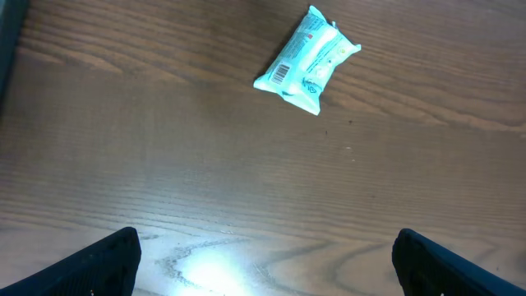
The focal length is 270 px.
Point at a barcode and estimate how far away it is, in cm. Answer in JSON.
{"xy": [283, 68], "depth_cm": 30.8}
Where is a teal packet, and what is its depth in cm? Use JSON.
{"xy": [318, 48], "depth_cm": 31.8}
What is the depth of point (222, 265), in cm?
32.5
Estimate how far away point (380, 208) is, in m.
0.372
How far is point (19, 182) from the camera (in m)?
0.281
